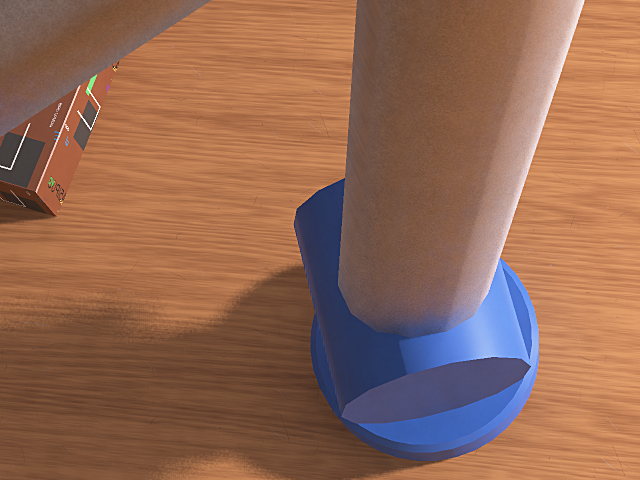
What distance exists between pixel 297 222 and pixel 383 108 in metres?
0.309

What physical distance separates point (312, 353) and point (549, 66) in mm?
463

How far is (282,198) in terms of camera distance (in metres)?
1.118

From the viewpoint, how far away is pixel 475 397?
3.164 ft

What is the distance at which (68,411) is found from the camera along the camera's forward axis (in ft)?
3.584

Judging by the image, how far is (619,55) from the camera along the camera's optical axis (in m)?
1.117

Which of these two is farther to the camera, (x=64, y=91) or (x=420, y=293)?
(x=420, y=293)

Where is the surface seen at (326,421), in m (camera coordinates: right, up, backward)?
(0.004, -0.114, -1.067)

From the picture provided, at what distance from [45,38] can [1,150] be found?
596mm

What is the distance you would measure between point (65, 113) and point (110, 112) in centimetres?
5.5

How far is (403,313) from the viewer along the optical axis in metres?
0.854

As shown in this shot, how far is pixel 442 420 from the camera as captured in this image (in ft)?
3.353

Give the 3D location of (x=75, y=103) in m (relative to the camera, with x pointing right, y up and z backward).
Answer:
(-0.160, 0.089, -1.111)

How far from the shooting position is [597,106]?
1108 mm

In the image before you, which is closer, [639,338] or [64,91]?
[64,91]

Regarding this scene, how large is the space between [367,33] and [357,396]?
0.325m

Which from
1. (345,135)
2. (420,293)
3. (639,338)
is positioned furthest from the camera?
(345,135)

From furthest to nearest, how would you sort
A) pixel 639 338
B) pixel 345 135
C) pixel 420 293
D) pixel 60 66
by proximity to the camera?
pixel 345 135 → pixel 639 338 → pixel 420 293 → pixel 60 66

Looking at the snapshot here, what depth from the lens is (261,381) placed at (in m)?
1.081

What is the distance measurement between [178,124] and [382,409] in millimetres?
298

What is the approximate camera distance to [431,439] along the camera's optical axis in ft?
3.344

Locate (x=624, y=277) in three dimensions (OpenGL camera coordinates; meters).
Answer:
(0.192, -0.024, -1.070)
